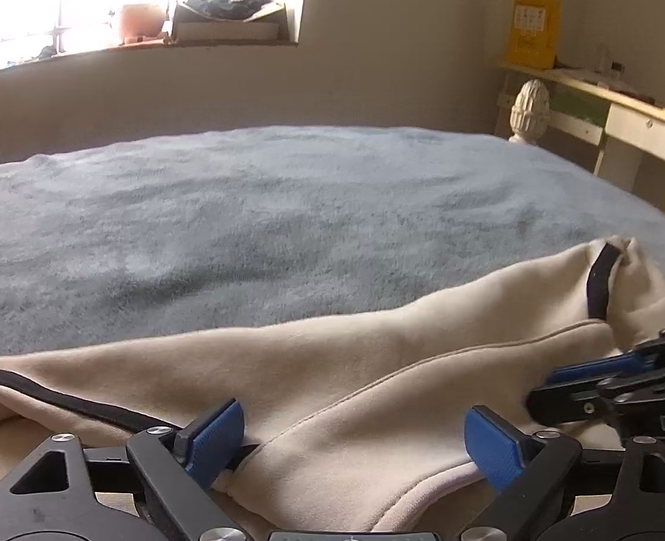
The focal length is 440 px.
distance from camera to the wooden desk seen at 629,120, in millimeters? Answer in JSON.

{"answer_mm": 996}

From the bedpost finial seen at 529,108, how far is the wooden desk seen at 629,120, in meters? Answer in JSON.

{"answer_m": 0.462}

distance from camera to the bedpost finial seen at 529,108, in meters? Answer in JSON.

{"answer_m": 0.830}

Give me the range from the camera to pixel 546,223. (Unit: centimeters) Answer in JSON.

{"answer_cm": 40.2}

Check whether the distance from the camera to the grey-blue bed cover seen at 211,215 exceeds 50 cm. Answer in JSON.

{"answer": false}

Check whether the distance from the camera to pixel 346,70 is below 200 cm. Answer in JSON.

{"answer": true}

